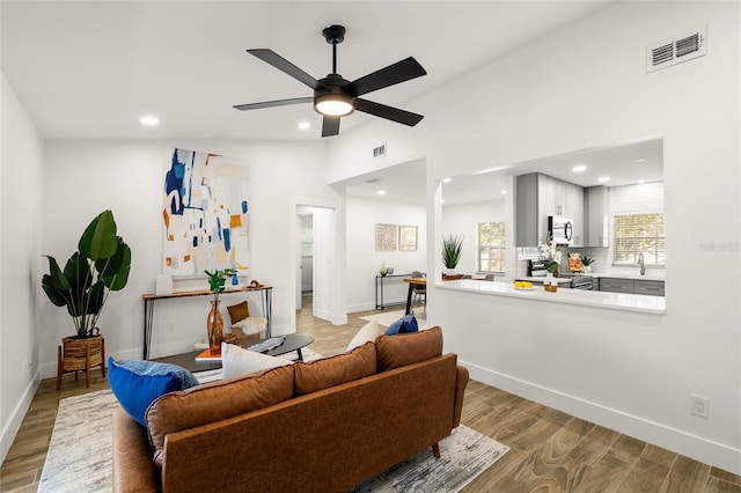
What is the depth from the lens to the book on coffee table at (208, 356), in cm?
298.0
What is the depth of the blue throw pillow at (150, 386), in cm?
152.8
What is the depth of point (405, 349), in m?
2.131
